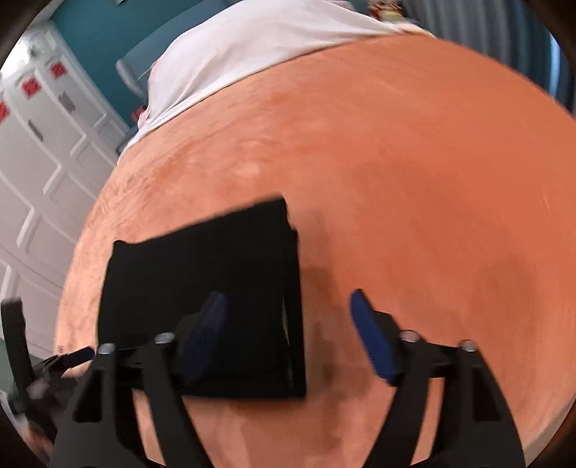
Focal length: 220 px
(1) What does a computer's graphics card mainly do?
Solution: It mainly does the calculations needed to draw images on a screen.
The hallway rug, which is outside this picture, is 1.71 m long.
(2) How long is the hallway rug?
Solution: The hallway rug is 1.71 m long.
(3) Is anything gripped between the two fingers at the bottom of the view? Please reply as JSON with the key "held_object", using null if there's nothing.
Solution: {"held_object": null}
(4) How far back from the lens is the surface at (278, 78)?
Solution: Along the camera's viewing axis, the surface at (278, 78) is 55 cm out.
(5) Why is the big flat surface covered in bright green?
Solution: It's orange, not green.
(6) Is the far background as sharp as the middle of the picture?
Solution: No, it's blurrier
